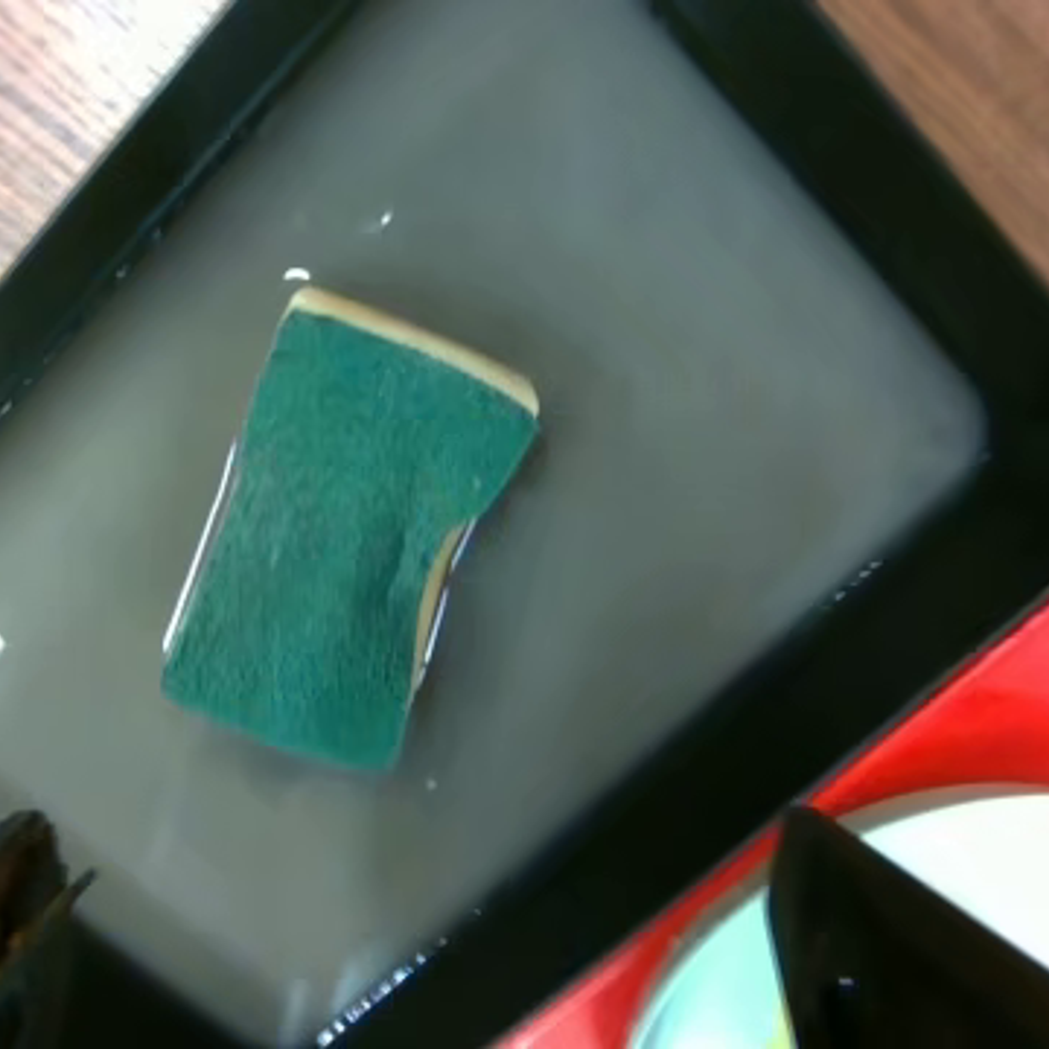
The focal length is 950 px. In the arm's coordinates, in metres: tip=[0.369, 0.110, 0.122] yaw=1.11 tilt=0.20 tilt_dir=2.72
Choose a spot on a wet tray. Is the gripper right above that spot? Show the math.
Wet tray: pixel (622, 185)
Going straight down, the gripper lands at: (418, 563)
Gap right in the image ~ 0.042 m
Gap up in the image ~ 0.077 m
Image right, in the arm's axes = (cos(yaw), sin(yaw)) = (cos(1.11), sin(1.11)) = (0.445, 0.896)
Image up, in the arm's axes = (-sin(yaw), cos(yaw)) = (-0.896, 0.445)
Move = gap right * image right + gap up * image up = 0.042 * (0.445, 0.896) + 0.077 * (-0.896, 0.445) = (-0.050, 0.072) m
Target = tip + move = (0.369, 0.110) + (-0.050, 0.072) = (0.319, 0.182) m
Distance to move = sqrt((-0.050)**2 + 0.072**2) = 0.088 m
Lined up (within 0.02 m)? 0.088 >= 0.02, so no
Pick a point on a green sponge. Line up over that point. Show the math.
Green sponge: pixel (389, 432)
Going straight down, the gripper lands at: (418, 563)
Gap right in the image ~ -0.006 m
Gap up in the image ~ 0.028 m
Image right, in the arm's axes = (cos(yaw), sin(yaw)) = (cos(1.11), sin(1.11)) = (0.445, 0.896)
Image up, in the arm's axes = (-sin(yaw), cos(yaw)) = (-0.896, 0.445)
Move = gap right * image right + gap up * image up = -0.006 * (0.445, 0.896) + 0.028 * (-0.896, 0.445) = (-0.028, 0.007) m
Target = tip + move = (0.369, 0.110) + (-0.028, 0.007) = (0.341, 0.117) m
Distance to move = sqrt((-0.028)**2 + 0.007**2) = 0.029 m
Lined up before the move (within 0.02 m)? 0.029 >= 0.02, so no
